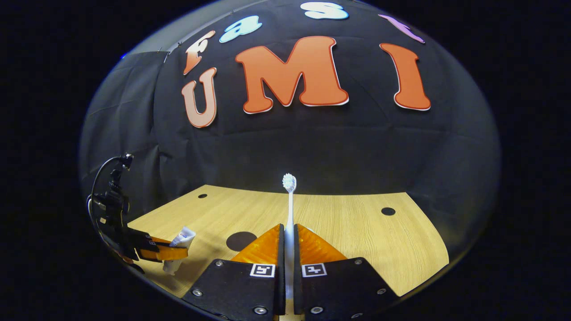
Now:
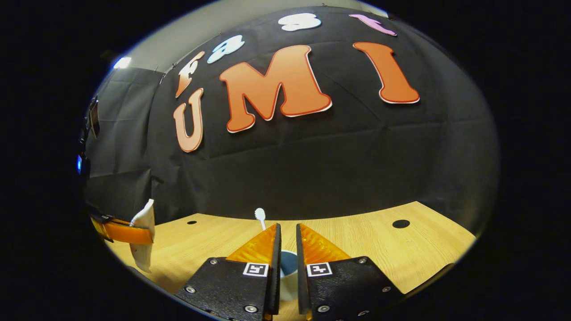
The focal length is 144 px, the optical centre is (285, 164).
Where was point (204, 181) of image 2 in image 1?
[215, 156]
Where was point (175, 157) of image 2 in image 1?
[183, 131]
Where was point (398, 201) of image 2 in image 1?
[389, 190]
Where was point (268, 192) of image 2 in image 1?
[276, 170]
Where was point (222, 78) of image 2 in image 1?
[238, 60]
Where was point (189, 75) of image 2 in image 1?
[198, 53]
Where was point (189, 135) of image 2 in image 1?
[200, 112]
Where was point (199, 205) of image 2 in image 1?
[207, 177]
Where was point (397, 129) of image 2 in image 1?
[402, 131]
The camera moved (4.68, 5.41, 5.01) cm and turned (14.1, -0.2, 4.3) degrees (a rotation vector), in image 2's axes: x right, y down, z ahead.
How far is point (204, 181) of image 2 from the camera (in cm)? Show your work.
Same point in image 1: (215, 156)
Lens distortion: too large to triangulate
Depth ≈ 64.1 cm
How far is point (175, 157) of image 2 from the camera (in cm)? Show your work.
Same point in image 1: (183, 131)
Lens distortion: too large to triangulate
Depth ≈ 73.7 cm
